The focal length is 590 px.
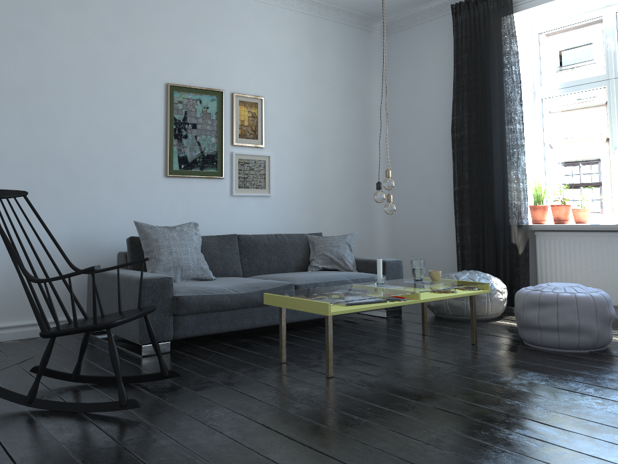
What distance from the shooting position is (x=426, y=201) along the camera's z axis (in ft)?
20.7

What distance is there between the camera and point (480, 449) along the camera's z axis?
2.19 m

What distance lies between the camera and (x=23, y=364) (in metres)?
3.61

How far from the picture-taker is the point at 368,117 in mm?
6490

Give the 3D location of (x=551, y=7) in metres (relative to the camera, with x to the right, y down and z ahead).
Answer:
(2.23, -2.05, 5.19)

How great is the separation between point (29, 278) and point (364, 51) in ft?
15.6

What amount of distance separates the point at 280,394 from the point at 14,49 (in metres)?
3.24

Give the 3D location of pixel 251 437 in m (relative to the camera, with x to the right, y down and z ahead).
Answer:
(-0.22, 0.78, 2.35)

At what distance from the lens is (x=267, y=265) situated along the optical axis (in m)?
5.13

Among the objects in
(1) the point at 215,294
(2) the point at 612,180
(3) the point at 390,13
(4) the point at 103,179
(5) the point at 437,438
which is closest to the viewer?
(5) the point at 437,438

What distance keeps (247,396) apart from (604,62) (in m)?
4.44

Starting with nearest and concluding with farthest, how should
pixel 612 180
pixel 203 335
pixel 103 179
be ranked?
1. pixel 203 335
2. pixel 103 179
3. pixel 612 180

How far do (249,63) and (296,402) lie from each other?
368 cm

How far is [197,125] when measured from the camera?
17.0 ft

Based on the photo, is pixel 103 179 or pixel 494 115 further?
pixel 494 115

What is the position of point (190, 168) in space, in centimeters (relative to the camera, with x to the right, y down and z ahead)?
(-104, -56, 516)

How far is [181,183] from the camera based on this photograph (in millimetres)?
5110

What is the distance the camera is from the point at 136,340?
3.75 meters

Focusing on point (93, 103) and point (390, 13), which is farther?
point (390, 13)

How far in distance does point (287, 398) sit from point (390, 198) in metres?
1.46

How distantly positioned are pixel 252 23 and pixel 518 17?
8.42 feet

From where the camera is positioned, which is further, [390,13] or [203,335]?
[390,13]

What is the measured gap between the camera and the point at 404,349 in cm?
385
